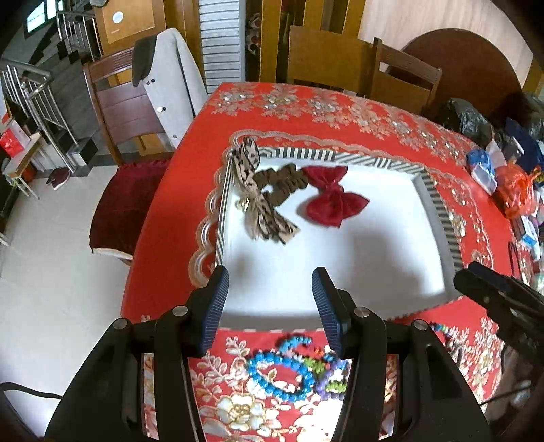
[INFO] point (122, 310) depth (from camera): 0.190 m
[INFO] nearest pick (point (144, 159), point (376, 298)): point (376, 298)
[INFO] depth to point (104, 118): 0.564 m
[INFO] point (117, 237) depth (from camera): 0.559 m
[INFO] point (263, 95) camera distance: 0.422 m
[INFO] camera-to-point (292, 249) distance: 0.239 m
